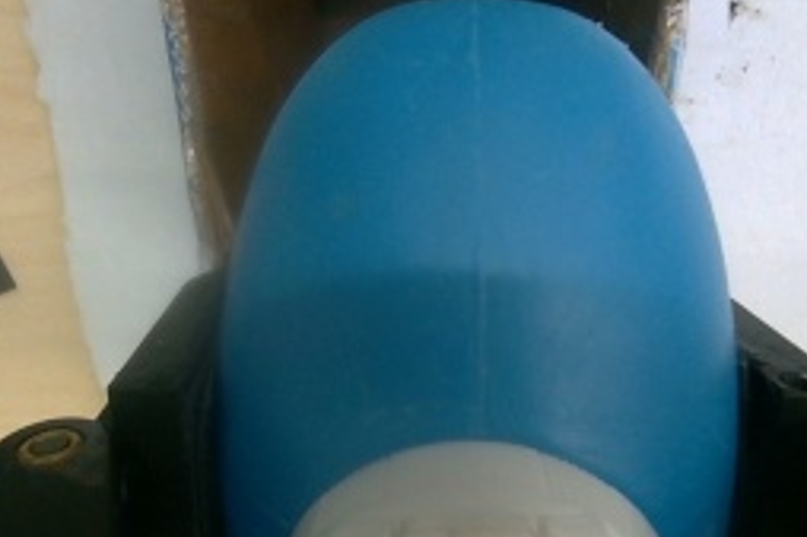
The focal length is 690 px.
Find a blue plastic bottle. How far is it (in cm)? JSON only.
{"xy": [478, 290], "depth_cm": 6.9}
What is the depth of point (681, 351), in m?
0.072
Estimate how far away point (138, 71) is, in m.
0.312
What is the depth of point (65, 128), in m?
0.324
